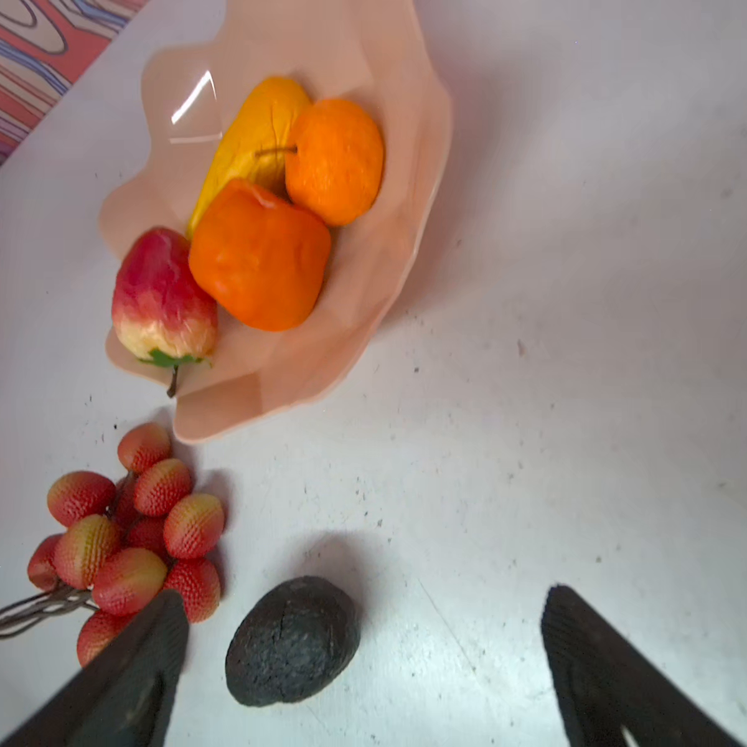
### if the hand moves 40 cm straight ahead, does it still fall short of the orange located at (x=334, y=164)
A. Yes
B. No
B

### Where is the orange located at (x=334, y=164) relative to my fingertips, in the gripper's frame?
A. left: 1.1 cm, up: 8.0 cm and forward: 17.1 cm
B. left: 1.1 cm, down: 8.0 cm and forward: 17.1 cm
A

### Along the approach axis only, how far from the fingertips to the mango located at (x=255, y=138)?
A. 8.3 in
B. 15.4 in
A

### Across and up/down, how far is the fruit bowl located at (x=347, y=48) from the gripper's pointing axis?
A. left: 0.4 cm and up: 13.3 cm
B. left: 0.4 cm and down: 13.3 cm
A

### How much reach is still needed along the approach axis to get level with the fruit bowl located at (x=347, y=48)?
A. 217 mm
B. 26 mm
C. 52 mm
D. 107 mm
A

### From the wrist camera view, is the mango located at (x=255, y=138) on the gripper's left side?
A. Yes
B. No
A

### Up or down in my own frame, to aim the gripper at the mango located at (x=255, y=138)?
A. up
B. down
A

